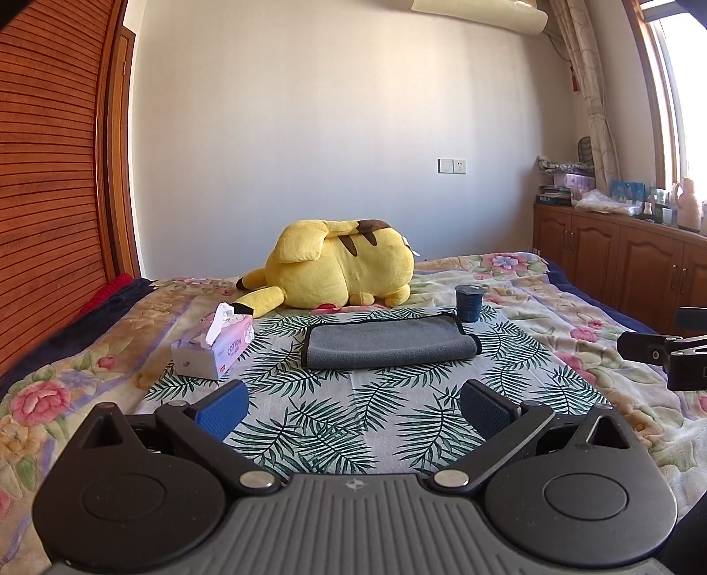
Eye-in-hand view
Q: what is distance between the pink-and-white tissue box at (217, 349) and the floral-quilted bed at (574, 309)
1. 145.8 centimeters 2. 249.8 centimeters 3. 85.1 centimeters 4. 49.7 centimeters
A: 3
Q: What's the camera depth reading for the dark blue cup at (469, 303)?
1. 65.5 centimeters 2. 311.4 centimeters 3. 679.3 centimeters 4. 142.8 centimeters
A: 1
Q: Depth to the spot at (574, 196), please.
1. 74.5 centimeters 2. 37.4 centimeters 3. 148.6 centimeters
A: 3
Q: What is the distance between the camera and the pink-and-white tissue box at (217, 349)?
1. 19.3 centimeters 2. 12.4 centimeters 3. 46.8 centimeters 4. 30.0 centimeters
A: 3
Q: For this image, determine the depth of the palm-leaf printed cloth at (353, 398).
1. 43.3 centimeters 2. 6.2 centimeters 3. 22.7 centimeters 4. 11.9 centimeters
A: 1
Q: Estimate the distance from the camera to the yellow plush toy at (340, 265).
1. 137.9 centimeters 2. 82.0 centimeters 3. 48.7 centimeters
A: 2
